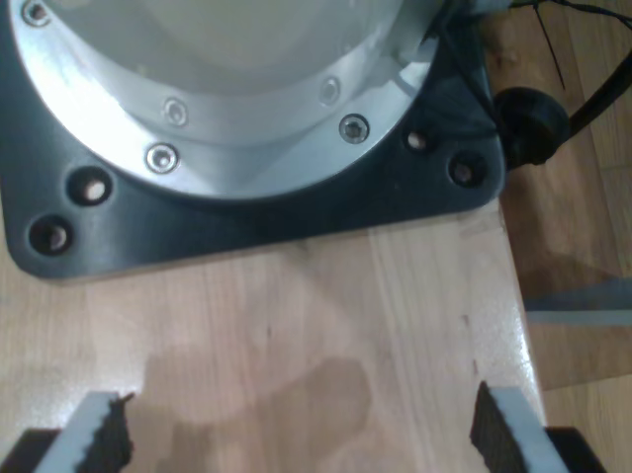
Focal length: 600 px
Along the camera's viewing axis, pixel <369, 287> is 7 inches out.
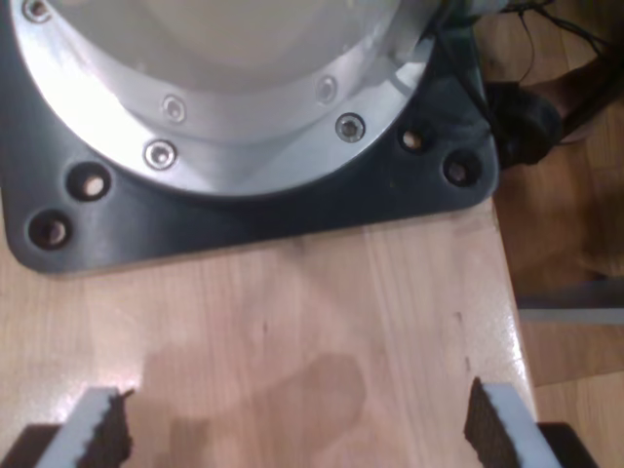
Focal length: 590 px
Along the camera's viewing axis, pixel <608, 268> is 39 inches out.
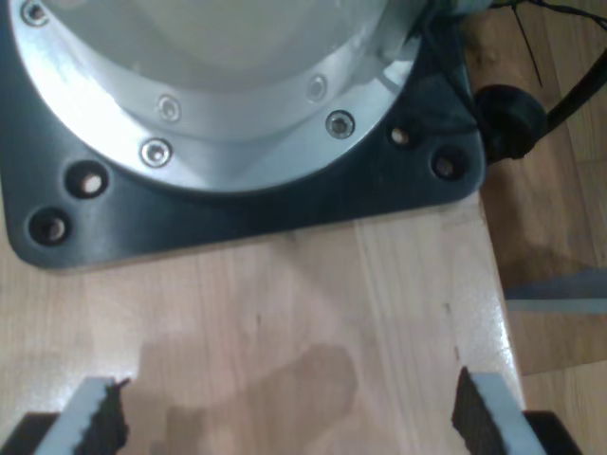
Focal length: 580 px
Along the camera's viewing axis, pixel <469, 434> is 5 inches out.
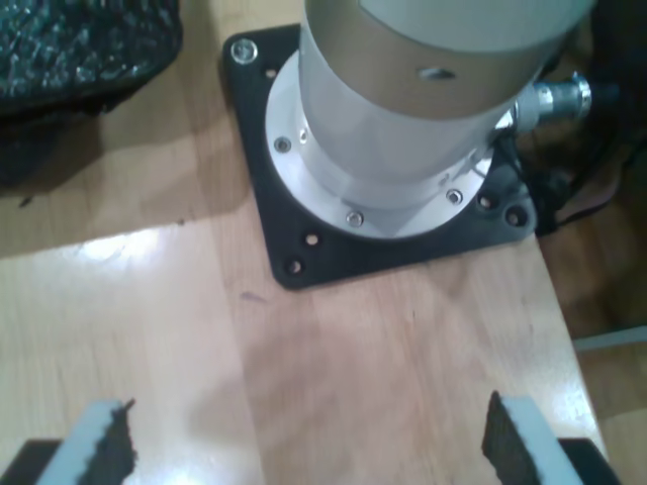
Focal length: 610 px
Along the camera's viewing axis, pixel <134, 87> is 10 inches out.
